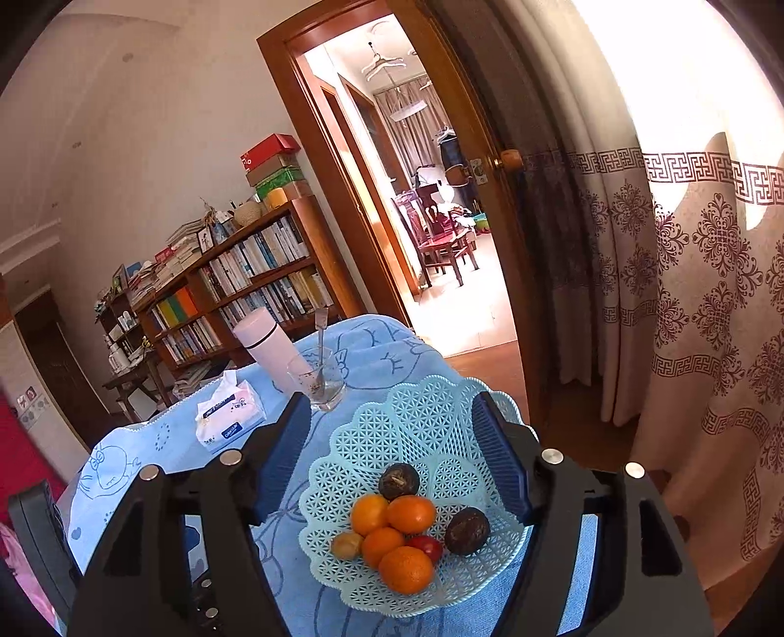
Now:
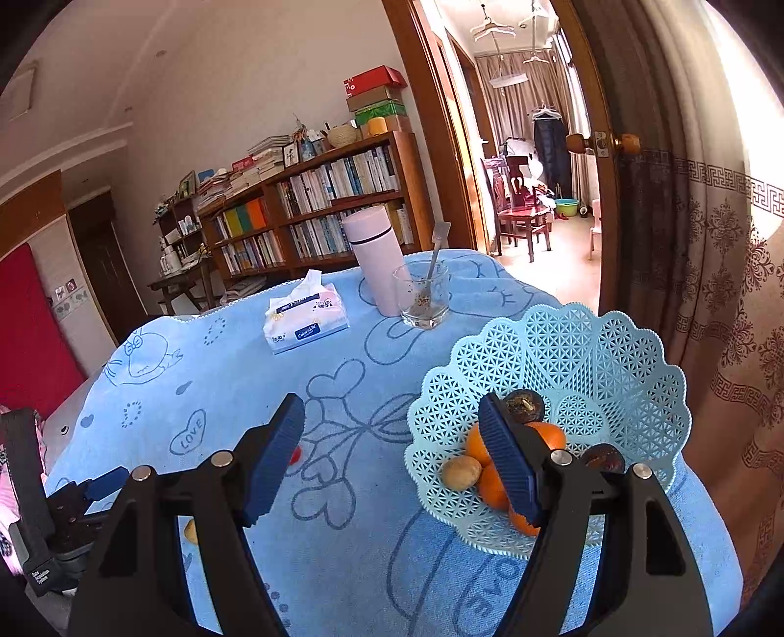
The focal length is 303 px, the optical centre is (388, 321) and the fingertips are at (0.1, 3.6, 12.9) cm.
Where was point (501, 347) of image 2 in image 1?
[374, 427]
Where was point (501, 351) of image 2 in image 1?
[375, 431]
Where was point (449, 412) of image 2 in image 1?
[339, 493]
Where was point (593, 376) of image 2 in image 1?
[464, 438]
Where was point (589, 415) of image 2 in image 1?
[464, 477]
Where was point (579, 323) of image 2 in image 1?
[440, 393]
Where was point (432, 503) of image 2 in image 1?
[323, 573]
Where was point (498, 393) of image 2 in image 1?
[381, 468]
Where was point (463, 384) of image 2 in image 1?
[347, 467]
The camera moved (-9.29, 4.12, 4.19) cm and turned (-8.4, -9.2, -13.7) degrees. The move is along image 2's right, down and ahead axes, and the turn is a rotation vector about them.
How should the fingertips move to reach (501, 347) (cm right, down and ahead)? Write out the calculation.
Match in image 1: (374, 427)
Lens distortion: too large to triangulate
Depth ~ 27.3 cm
Right of the camera ~ 10.7 cm
Down from the camera ~ 2.5 cm
From the fingertips = (right, down, depth) - fingertips = (10.7, 2.5, 27.3) - (0.1, 3.6, 12.9) = (10.6, -1.1, 14.4) cm
Between the fingers? no
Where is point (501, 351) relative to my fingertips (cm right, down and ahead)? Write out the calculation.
Match in image 1: (375, 431)
Lens distortion: too large to triangulate
Depth ~ 27.3 cm
Right of the camera ~ 10.7 cm
Down from the camera ~ 2.9 cm
From the fingertips = (right, down, depth) - fingertips = (10.7, 2.9, 27.3) - (0.1, 3.6, 12.9) = (10.6, -0.7, 14.4) cm
Between the fingers? no
